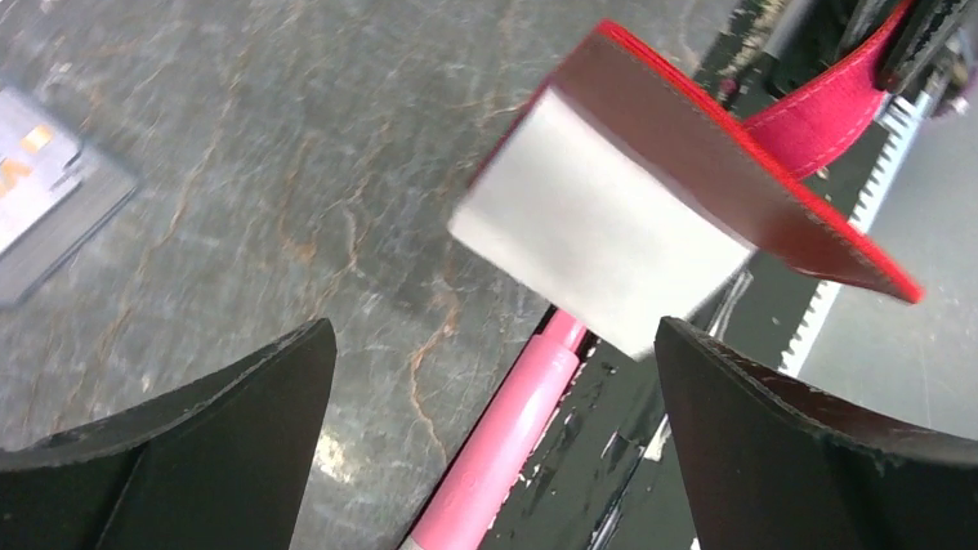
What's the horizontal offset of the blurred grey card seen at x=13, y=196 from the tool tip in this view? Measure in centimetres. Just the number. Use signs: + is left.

22.0

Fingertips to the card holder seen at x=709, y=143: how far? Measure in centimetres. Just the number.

7.1

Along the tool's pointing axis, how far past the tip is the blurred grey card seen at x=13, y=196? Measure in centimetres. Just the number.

10.3

